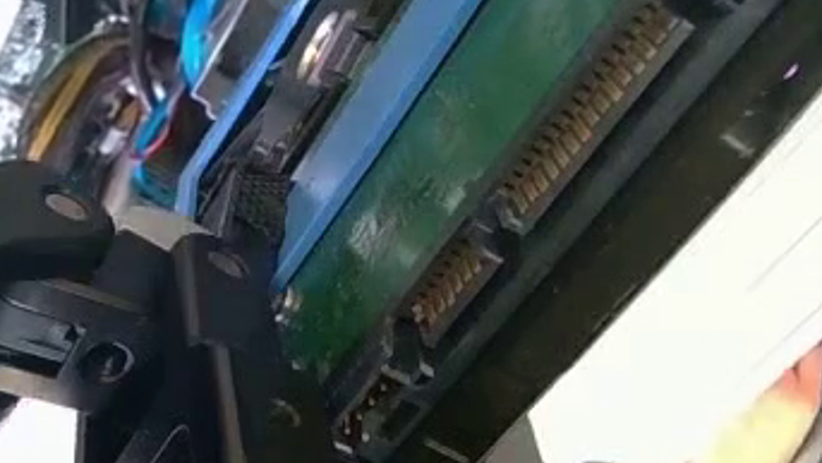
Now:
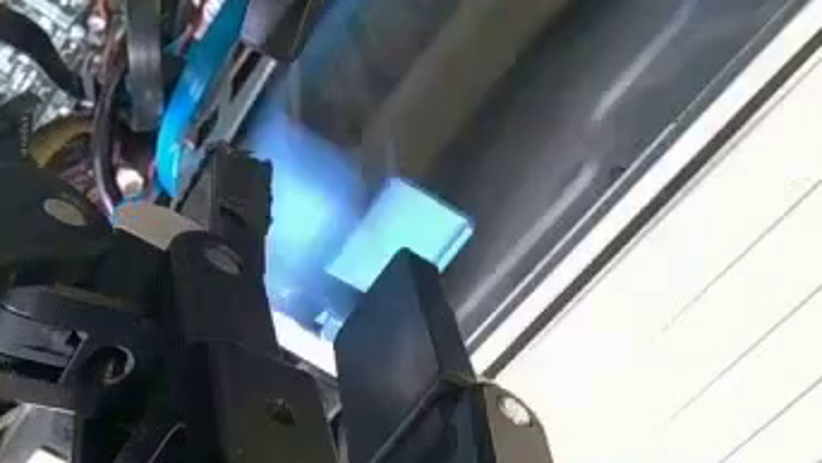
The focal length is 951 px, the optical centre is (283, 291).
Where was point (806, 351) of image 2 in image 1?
[757, 236]
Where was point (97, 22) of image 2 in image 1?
out of view
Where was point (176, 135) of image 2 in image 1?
[198, 32]
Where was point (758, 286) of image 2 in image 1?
hidden
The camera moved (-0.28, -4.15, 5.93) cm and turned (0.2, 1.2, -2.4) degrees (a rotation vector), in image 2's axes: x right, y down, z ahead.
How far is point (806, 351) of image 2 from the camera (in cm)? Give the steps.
In image 1: (757, 236)
Lens distortion: small
Corrected for the turn = (757, 236) rotated by (-0.2, -1.2, 2.4) degrees = (734, 259)
Shift in y = 259 - 351 = -92 px
Pixels from centre = 259 - 291 = -32 px
Depth = (focal length * move down - pixels from centre * move ahead) / shift = (951 * (-4.15) - (-32) * 5.93) / (-92) = (-3946.65 - (-189.76)) / (-92) = -3756.89 / (-92) = 40.8 cm
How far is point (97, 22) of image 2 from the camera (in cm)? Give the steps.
In image 1: out of view, so can't triangulate
Estimated depth ≈ 30.3 cm
